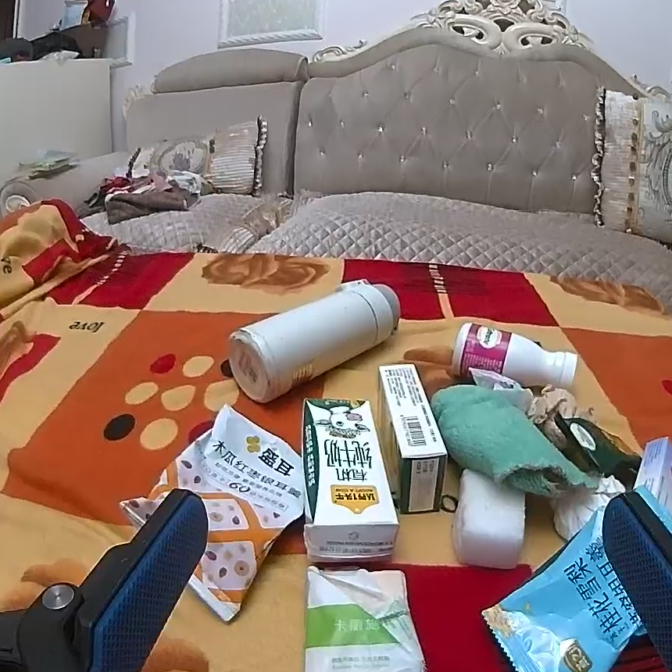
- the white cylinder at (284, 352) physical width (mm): 60
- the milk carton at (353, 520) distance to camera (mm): 244
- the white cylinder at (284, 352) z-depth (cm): 37.1
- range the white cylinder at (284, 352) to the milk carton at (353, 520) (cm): 17.1
